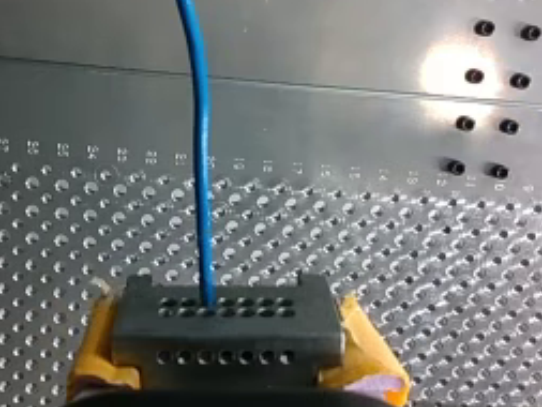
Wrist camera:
The image puts the point at (425, 46) at a depth of 17 inches.
The image puts the point at (5, 99) at a depth of 16 inches.
The image puts the point at (238, 106) at a depth of 17 inches.
